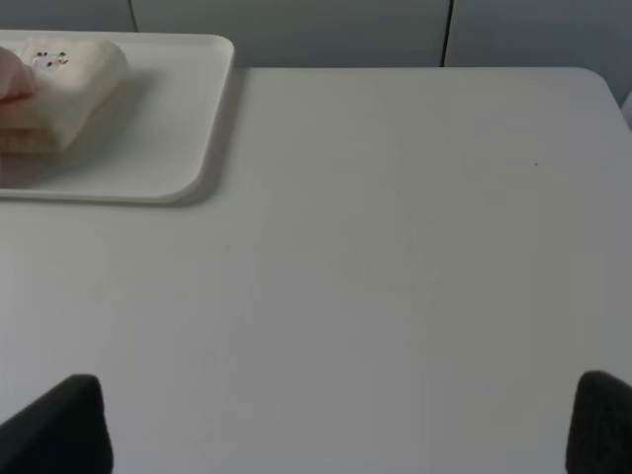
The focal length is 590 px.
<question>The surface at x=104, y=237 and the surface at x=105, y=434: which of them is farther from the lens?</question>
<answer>The surface at x=104, y=237.</answer>
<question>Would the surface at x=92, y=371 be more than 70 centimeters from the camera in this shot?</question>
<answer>No.</answer>
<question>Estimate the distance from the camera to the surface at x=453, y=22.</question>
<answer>65.7 centimeters.</answer>
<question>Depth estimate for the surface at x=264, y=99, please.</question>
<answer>57.7 centimeters.</answer>
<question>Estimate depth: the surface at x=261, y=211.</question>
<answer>47.3 centimeters.</answer>
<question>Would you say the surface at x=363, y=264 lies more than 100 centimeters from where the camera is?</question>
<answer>No.</answer>
